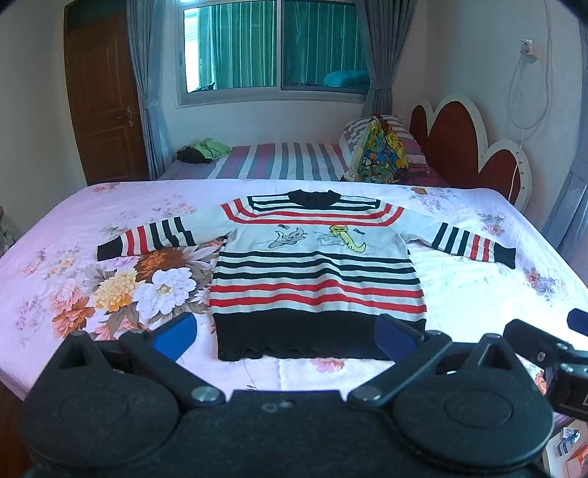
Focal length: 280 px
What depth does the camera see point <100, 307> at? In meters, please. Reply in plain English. 0.45 metres from the camera.
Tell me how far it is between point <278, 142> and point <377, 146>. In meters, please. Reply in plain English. About 0.89 metres, straight-line.
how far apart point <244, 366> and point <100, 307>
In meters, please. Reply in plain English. My estimate is 0.33 metres.
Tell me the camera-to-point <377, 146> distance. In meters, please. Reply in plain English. It's 1.52 metres away.
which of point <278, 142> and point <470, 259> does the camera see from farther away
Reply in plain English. Point <278, 142> is the more distant one.
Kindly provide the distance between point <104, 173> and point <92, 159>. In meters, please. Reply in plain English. 0.21 metres
